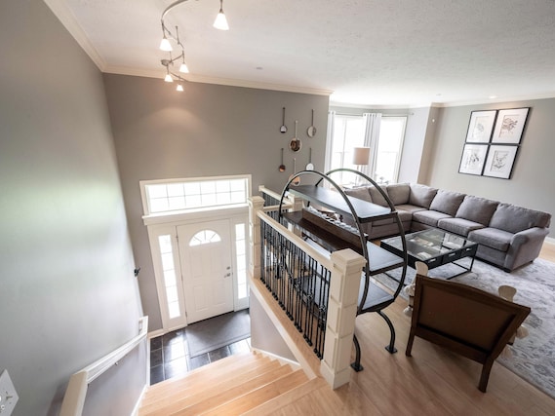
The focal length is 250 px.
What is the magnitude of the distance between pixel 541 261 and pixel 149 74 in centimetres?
667

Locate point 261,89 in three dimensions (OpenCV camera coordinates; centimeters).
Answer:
(-24, -184, 384)

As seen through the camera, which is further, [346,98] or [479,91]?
[346,98]

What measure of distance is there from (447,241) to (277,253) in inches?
116

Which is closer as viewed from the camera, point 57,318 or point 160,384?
point 57,318

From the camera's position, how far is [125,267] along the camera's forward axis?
9.55ft

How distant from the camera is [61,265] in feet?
4.39

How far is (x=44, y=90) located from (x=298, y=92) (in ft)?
11.4

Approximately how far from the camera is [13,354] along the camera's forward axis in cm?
88

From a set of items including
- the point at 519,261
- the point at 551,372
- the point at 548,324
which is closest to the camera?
the point at 551,372

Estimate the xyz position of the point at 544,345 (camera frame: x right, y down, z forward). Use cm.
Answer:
(262, 135, 240)

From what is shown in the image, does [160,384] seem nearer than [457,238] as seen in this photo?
Yes

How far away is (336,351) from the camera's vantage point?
1.68 metres

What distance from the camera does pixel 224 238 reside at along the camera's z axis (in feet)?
13.7

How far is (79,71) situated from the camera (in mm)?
2027

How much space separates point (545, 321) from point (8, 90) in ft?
15.8

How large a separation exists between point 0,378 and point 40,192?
0.79 meters

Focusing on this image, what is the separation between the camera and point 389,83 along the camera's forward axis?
12.2 feet

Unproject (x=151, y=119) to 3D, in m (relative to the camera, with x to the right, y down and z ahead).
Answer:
(-1.66, -1.18, 3.30)

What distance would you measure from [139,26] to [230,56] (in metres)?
0.90

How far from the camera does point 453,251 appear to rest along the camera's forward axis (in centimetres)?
341

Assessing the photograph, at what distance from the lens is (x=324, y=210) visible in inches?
146

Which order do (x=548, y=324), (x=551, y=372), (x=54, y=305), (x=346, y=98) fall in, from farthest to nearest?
(x=346, y=98) > (x=548, y=324) > (x=551, y=372) > (x=54, y=305)
